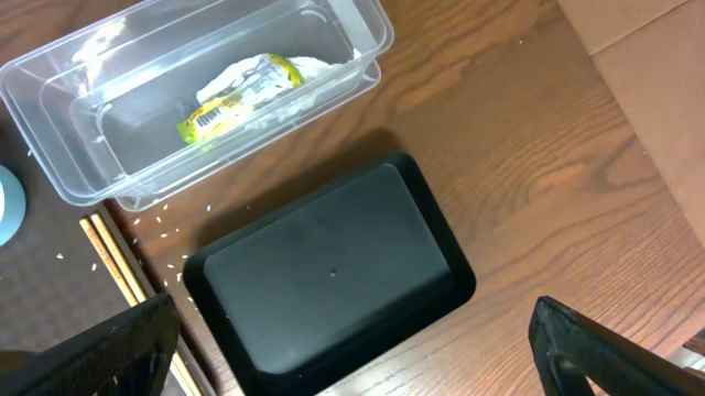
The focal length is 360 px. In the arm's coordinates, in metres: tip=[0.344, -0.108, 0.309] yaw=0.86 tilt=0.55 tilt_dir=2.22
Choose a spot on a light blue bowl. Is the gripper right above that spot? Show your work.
Light blue bowl: pixel (18, 205)
Where the gripper would land: (314, 257)
Offset right in the picture ≈ -0.288 m
Offset up in the picture ≈ 0.051 m
Picture right, in the arm's axes = (cos(yaw), sin(yaw)) = (cos(0.86), sin(0.86)) = (0.652, 0.758)
Picture up, in the arm's axes = (-sin(yaw), cos(yaw)) = (-0.758, 0.652)
Move = offset right · picture right + offset up · picture up = -0.288 · (0.652, 0.758) + 0.051 · (-0.758, 0.652) = (-0.226, -0.185) m
Target = tip + move = (0.344, -0.108) + (-0.226, -0.185) = (0.118, -0.293) m
Length of the move = √((-0.226)² + (-0.185)²) = 0.292 m
Lined up (within 0.02 m)? 0.292 ≥ 0.02, so no
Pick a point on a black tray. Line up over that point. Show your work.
Black tray: pixel (328, 279)
Where the gripper would land: (314, 257)
Offset right in the picture ≈ 0.017 m
Offset up in the picture ≈ -0.025 m
Picture right, in the arm's axes = (cos(yaw), sin(yaw)) = (cos(0.86), sin(0.86)) = (0.652, 0.758)
Picture up, in the arm's axes = (-sin(yaw), cos(yaw)) = (-0.758, 0.652)
Move = offset right · picture right + offset up · picture up = 0.017 · (0.652, 0.758) + (-0.025) · (-0.758, 0.652) = (0.030, -0.003) m
Target = tip + move = (0.344, -0.108) + (0.030, -0.003) = (0.374, -0.111) m
Length of the move = √(0.030² + (-0.003)²) = 0.030 m
Already lined up (within 0.02 m)? 0.030 ≥ 0.02, so no
